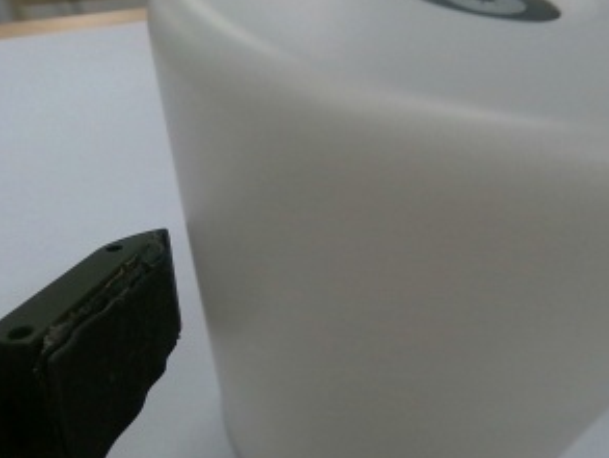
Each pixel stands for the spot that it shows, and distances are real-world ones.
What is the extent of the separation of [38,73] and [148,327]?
284mm

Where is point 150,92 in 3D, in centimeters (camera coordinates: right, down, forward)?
(-9.3, -8.3, 28.9)

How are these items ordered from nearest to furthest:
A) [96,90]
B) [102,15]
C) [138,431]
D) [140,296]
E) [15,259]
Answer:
[140,296]
[138,431]
[15,259]
[96,90]
[102,15]

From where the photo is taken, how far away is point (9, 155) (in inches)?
9.32

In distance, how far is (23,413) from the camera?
66mm

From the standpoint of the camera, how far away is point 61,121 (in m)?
0.26

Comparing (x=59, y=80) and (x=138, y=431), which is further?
(x=59, y=80)

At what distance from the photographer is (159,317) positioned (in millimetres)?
84

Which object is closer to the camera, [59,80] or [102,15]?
[59,80]

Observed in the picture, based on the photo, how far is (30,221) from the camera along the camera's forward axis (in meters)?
0.20

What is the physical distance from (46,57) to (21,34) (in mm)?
80

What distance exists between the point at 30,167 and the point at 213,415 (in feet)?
0.53

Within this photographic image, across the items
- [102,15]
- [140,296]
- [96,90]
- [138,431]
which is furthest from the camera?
[102,15]

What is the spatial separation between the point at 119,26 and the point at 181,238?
0.813 feet

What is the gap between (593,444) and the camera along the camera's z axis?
132mm

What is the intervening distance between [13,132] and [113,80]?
0.233 feet

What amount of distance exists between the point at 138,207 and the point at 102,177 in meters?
0.03

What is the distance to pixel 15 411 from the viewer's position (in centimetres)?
6.6

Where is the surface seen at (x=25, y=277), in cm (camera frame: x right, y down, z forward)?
(-10.4, 1.8, 18.0)

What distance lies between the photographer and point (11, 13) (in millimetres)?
1414

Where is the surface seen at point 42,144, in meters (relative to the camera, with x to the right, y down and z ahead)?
(-0.132, -0.043, 0.244)

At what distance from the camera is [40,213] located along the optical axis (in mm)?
206

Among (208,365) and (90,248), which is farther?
(90,248)
